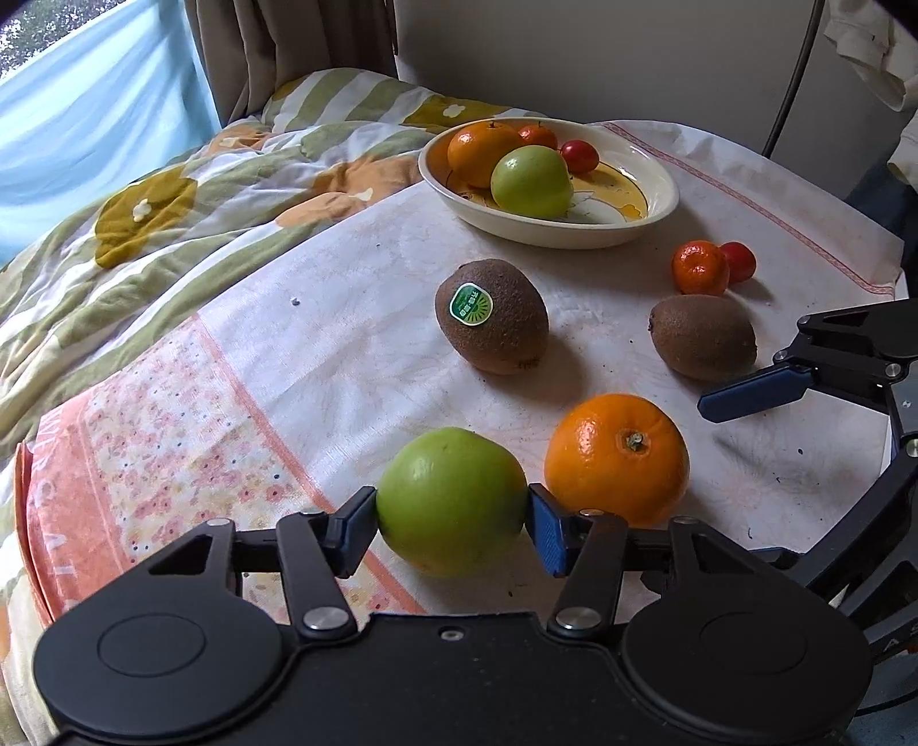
Which statement about distance from the camera is true: the green apple is nearer or the stickered kiwi is nearer? Answer in JSON.
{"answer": "the green apple is nearer"}

Dragging both straight at the camera, does the stickered kiwi reach it before the green apple? Answer in JSON.
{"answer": "no"}

Sliding a ruler held flat across the picture from its top edge downward, which of the stickered kiwi or the green apple does the ruler reach first? Answer in JSON.
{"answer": "the stickered kiwi"}

